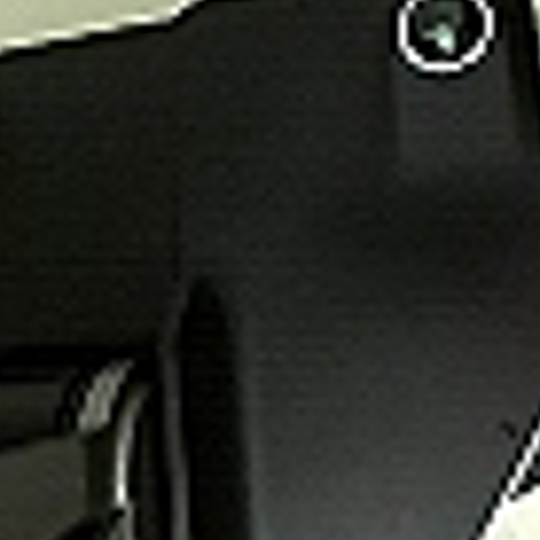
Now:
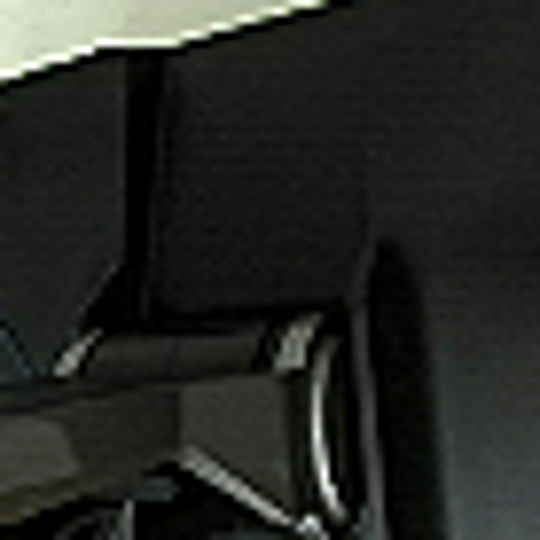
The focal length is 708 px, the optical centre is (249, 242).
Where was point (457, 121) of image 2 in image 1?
[270, 161]
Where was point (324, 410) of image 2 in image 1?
[129, 470]
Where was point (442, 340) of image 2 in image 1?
[250, 383]
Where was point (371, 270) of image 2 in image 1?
[182, 311]
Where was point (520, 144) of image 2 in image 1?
[328, 188]
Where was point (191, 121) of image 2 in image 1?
[3, 140]
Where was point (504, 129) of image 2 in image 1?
[314, 171]
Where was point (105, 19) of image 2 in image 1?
out of view
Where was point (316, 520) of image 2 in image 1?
out of view
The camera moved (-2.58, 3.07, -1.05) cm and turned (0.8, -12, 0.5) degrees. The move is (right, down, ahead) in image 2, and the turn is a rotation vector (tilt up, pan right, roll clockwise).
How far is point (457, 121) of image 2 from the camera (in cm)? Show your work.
In image 1: (270, 161)
Lens distortion: small
With the camera's turn undone = (270, 161) rotated by (-0.8, 12, -0.5) degrees = (421, 168)
Parallax in y = 168 − 121 = 47 px
Pixels from centre = 168 − 242 = -74 px
Depth = (focal length × move down − pixels from centre × move ahead) ÷ parallax = (708 × 3.07 − (-74) × (-1.05)) ÷ 47 = (2173.56 − 77.7) ÷ 47 = 2095.86 ÷ 47 = 44.6 cm
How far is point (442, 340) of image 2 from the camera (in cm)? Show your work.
In image 1: (250, 383)
Lens distortion: small
With the camera's turn undone = (250, 383) rotated by (-0.8, 12, -0.5) degrees = (402, 396)
Parallax in y = 396 − 340 = 56 px
Pixels from centre = 396 − 242 = 154 px
Depth = (focal length × move down − pixels from centre × move ahead) ÷ parallax = (708 × 3.07 − 154 × (-1.05)) ÷ 56 = (2173.56 − (-161.7)) ÷ 56 = 2335.26 ÷ 56 = 41.7 cm
